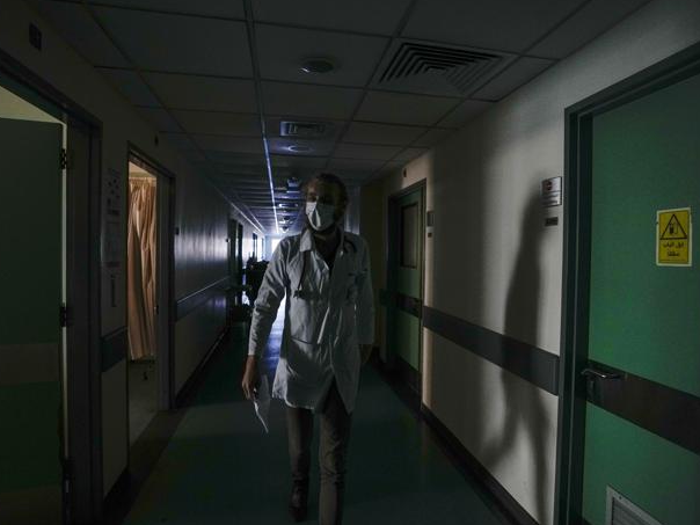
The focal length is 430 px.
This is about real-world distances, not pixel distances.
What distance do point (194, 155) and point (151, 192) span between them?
44.5 inches

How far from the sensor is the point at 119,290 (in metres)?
2.68

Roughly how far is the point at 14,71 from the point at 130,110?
1.25 metres

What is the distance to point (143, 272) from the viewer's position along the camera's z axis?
510 cm

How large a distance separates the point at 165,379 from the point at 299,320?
98.7 inches

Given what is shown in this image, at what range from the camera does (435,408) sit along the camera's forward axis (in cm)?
371

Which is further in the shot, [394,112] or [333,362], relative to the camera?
[394,112]

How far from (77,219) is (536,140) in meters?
2.42

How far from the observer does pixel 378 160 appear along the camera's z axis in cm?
446

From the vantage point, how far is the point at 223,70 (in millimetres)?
2272

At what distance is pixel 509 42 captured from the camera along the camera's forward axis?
1.87 metres

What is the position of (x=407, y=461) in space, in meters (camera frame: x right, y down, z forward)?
(0.42, 1.43, 3.04)

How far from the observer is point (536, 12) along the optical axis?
1.62m

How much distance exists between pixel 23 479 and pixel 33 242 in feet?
3.90

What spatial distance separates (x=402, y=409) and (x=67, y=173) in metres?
3.26

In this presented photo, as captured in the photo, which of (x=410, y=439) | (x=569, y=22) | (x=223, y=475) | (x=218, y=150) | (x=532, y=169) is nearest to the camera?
(x=569, y=22)

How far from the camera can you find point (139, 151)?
302 centimetres

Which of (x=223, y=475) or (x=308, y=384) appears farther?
(x=223, y=475)

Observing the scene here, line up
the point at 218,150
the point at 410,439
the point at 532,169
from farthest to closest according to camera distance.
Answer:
the point at 218,150 → the point at 410,439 → the point at 532,169

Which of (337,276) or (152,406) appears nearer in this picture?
(337,276)

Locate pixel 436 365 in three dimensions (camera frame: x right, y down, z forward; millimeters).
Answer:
(766, 906, 3719)

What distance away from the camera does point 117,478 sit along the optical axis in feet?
8.72

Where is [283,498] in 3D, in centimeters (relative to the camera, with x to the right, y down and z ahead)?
(-39, 141, 257)
